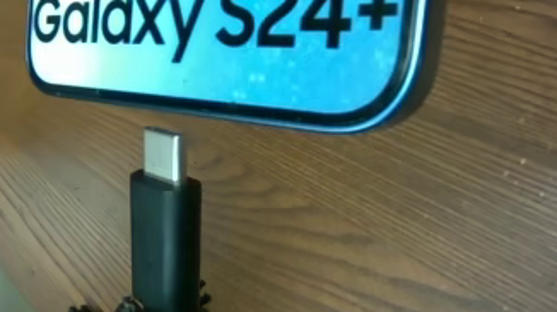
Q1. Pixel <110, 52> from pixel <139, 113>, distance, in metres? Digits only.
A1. 0.46

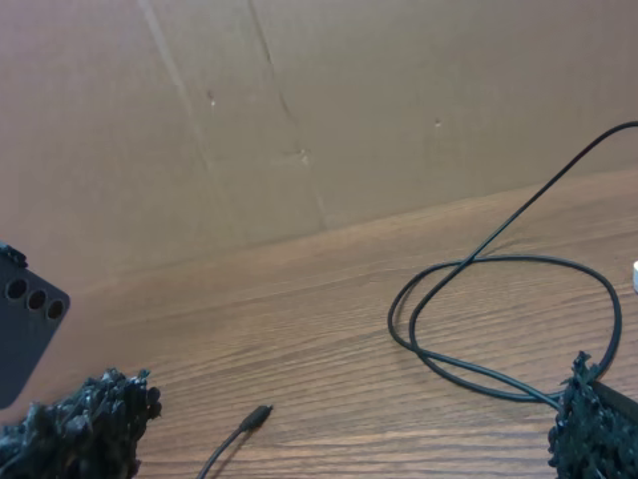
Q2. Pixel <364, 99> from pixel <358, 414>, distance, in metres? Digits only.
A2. 0.40

